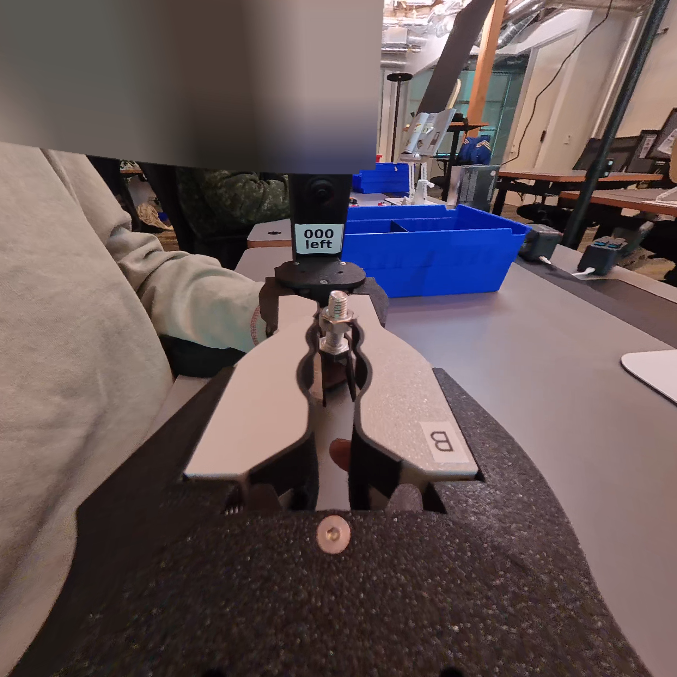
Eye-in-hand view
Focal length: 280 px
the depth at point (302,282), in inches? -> 8.4in.
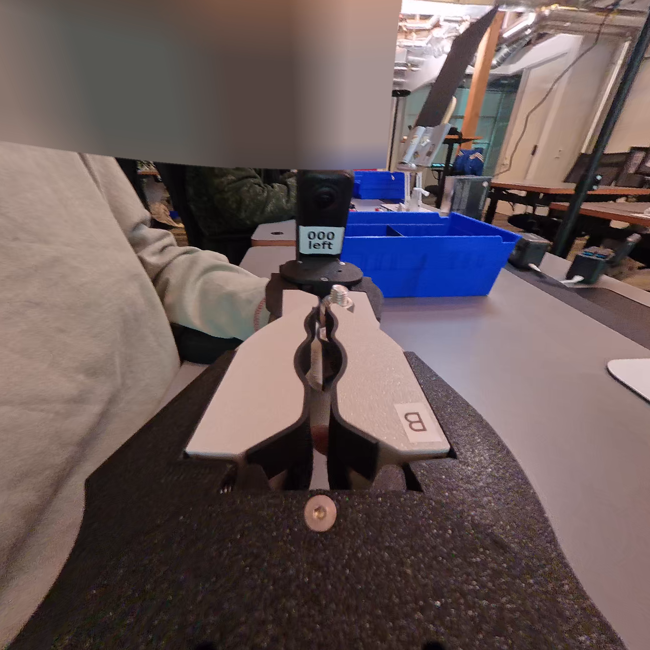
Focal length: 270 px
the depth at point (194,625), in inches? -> 1.5in.
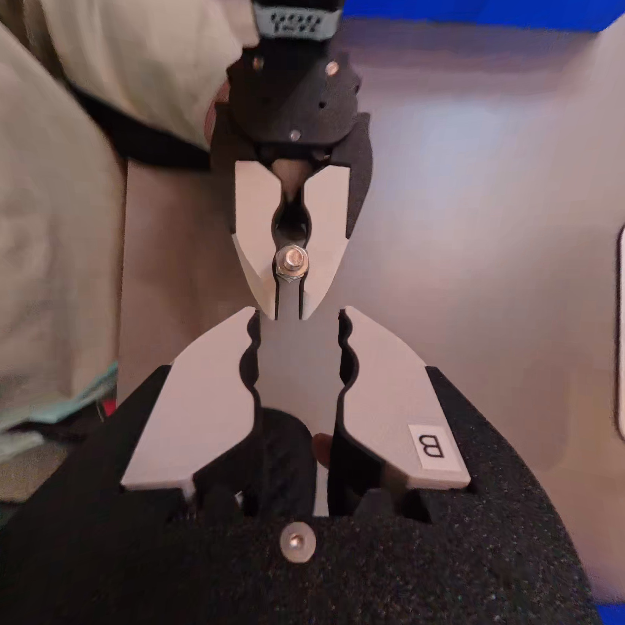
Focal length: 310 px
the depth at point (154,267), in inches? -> 10.7in.
